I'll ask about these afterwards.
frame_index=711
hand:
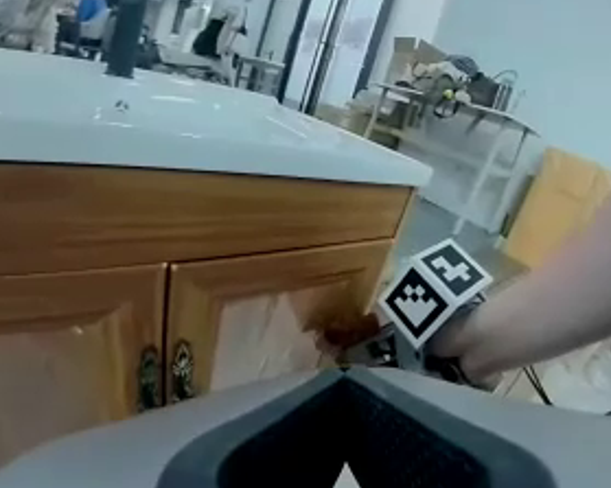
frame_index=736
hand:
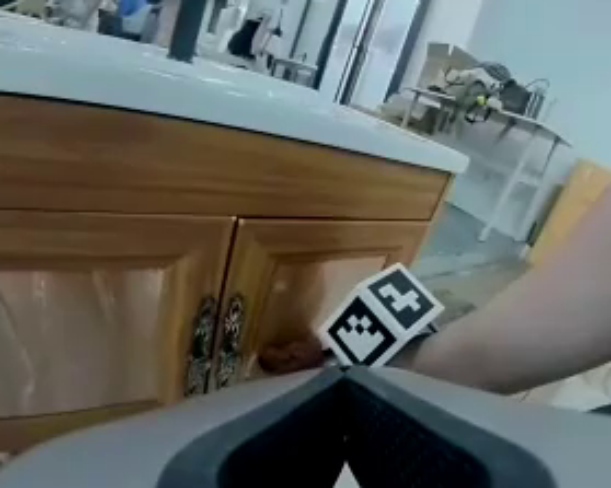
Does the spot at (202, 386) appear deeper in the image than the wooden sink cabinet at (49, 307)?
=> yes
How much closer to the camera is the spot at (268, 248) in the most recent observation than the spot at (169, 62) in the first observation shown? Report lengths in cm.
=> 386.1 cm
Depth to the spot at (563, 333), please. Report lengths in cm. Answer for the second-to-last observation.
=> ~21.9 cm
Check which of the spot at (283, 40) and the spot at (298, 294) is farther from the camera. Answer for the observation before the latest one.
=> the spot at (283, 40)
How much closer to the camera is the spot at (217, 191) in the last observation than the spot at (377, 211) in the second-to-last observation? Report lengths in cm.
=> 11.7 cm
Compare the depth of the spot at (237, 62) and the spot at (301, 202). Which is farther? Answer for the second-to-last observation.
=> the spot at (237, 62)
